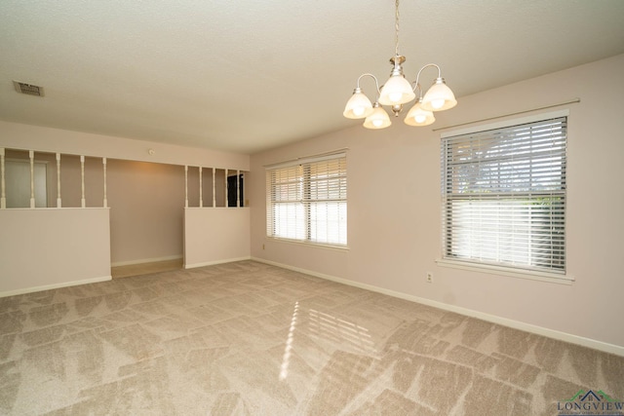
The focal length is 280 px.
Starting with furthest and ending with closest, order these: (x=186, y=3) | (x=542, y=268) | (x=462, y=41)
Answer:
1. (x=542, y=268)
2. (x=462, y=41)
3. (x=186, y=3)

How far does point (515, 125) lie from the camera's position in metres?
2.84

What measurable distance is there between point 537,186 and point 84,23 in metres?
4.02

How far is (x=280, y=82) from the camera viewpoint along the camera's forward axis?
2.79 metres

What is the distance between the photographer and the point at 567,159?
2559 millimetres

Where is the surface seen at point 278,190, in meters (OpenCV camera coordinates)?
(-0.73, -0.38, 5.94)

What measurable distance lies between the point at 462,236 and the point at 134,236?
21.4 feet

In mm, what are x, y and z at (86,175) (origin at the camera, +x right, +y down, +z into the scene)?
(-4568, -651, 5574)

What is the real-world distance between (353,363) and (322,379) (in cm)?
32

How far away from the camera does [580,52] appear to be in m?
2.27

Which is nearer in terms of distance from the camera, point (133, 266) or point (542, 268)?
point (542, 268)

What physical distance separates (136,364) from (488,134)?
13.2 feet

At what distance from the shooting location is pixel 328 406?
174cm

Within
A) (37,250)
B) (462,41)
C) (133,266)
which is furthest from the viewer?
(133,266)

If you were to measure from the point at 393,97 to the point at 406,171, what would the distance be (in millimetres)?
2412

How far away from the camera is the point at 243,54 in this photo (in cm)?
227

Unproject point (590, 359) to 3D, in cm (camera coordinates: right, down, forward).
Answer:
(227, 124, 225)

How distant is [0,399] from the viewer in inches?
71.1

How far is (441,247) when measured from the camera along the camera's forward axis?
3.37 m

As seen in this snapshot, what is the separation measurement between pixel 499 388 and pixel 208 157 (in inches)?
237

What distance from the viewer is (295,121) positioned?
160 inches

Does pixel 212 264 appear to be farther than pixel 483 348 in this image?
Yes

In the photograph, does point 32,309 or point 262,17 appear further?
point 32,309
